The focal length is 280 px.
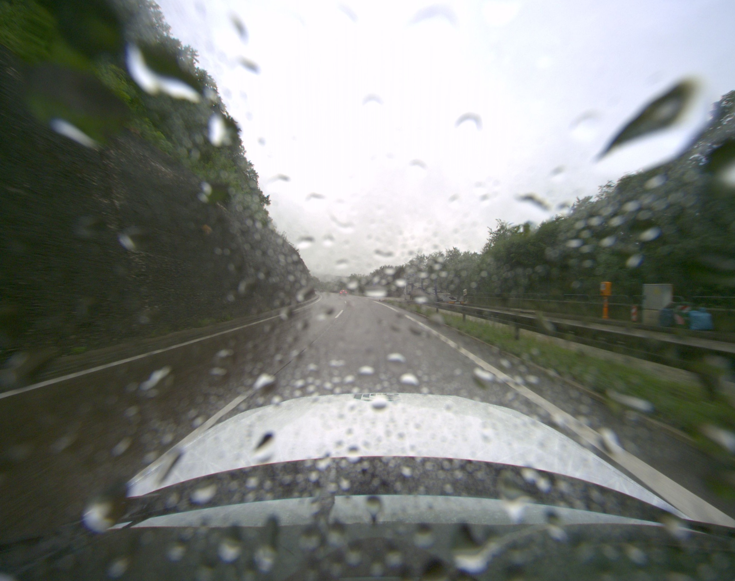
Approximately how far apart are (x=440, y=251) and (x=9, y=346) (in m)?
67.0

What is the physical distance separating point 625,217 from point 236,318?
25.8 m

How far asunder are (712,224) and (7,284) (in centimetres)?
2732

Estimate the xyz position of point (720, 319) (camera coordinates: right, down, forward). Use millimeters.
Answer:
(11289, 979, 8911)

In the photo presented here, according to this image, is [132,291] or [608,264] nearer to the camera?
[132,291]

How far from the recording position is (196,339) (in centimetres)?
937

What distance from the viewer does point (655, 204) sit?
16291 mm

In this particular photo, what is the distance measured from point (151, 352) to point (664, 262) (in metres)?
22.8

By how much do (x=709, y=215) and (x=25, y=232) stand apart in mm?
26641

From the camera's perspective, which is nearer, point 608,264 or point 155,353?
point 155,353

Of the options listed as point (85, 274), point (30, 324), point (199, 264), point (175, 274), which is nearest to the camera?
point (30, 324)

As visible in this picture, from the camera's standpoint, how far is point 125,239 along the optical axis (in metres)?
9.37

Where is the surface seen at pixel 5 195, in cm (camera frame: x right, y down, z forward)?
(-844, -211, 632)

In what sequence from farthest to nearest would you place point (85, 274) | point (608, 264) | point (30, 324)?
point (608, 264), point (85, 274), point (30, 324)

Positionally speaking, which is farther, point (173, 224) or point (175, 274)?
point (173, 224)

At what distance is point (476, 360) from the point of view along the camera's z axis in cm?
568

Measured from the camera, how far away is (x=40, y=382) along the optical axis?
501cm

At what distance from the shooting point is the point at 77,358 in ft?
21.8

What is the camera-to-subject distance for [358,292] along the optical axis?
7540 cm

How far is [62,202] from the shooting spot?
24.9ft

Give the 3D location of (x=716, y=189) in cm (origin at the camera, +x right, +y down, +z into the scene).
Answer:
(1639, -465, 1313)

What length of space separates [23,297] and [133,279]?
118 inches

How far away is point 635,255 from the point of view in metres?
15.7
